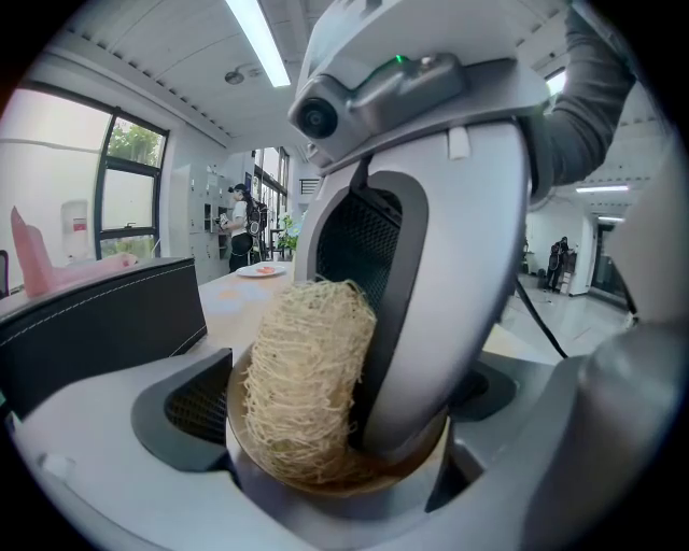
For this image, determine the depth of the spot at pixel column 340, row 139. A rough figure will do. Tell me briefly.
Looks like 7 centimeters.
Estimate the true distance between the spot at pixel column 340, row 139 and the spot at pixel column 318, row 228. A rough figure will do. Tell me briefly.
About 5 centimeters apart.
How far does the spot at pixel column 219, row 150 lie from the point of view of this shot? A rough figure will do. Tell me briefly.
Roughly 216 centimeters.
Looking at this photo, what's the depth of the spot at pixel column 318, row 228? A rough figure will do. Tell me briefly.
Depth: 9 centimeters.
